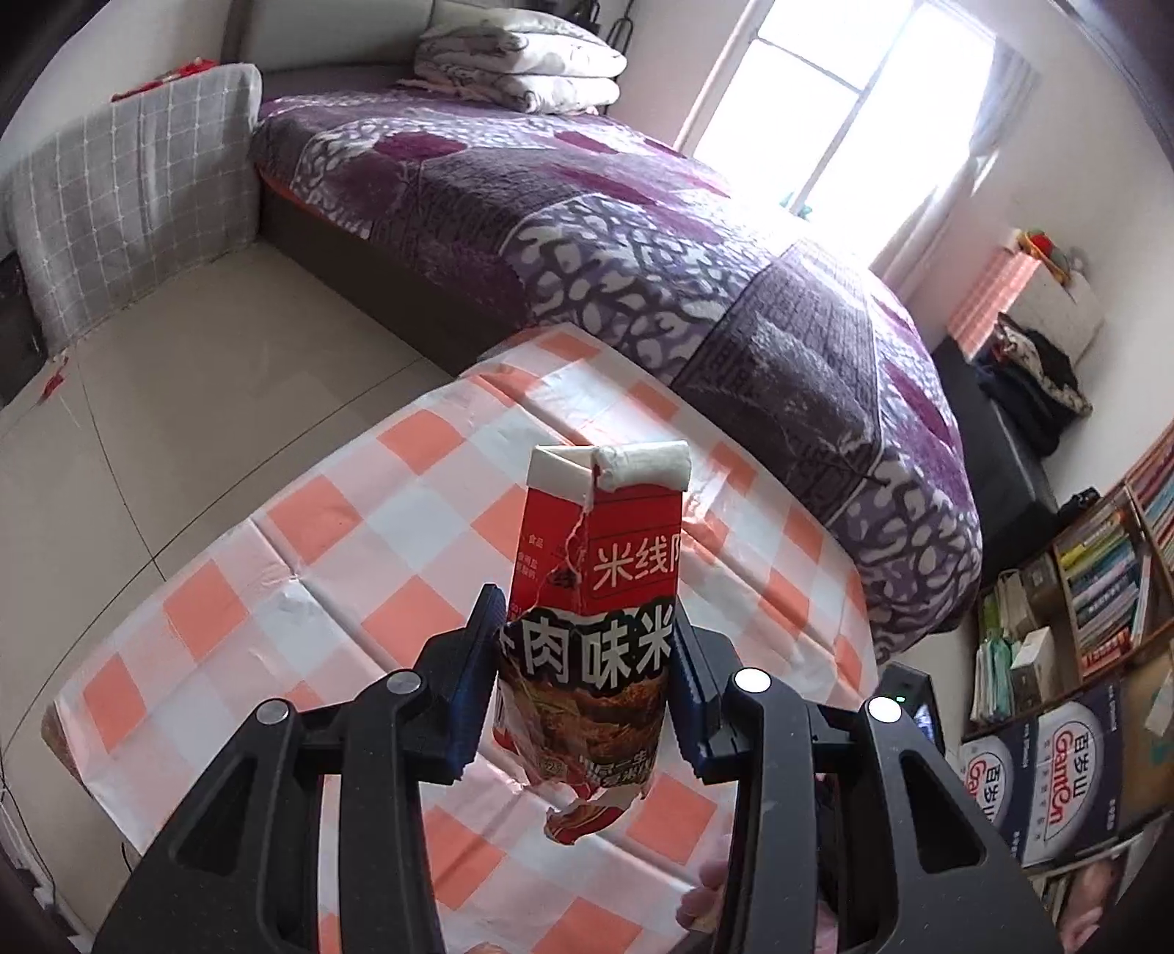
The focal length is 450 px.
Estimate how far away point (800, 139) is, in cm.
163.2
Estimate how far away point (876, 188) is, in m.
1.569
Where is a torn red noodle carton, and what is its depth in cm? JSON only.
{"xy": [585, 643], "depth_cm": 8.8}
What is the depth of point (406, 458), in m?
0.346
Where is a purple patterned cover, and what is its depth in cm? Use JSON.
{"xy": [552, 220], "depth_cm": 53.2}
